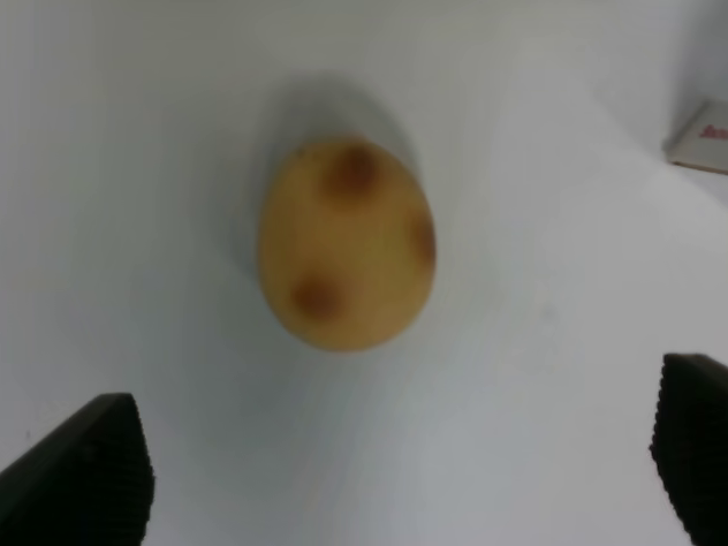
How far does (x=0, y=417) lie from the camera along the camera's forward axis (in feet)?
0.950

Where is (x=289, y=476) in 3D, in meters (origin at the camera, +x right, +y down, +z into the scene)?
(-0.032, 0.089, 0.307)

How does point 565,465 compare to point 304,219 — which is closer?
point 304,219

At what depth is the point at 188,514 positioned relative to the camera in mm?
307

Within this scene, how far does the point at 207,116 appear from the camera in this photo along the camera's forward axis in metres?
0.270

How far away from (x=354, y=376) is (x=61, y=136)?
14.9 cm

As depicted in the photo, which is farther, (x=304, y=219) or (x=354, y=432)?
(x=354, y=432)

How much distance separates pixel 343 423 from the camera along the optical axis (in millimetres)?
304

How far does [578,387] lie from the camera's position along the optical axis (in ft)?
1.015

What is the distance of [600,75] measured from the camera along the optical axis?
27.9 cm

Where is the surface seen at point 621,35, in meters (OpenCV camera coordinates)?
(0.101, -0.093, 0.277)

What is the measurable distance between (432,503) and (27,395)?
17.8cm

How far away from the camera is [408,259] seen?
0.773 ft

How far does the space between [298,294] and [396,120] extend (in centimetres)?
8.6

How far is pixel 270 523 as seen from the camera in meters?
0.311

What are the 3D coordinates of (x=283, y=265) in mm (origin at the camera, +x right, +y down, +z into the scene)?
(-27, -3, 236)

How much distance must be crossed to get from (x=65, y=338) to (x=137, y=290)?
0.115ft

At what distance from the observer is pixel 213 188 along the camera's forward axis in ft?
0.905

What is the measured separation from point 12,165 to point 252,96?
94mm

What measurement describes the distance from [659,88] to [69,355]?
260 mm

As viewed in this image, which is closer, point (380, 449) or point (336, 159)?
point (336, 159)
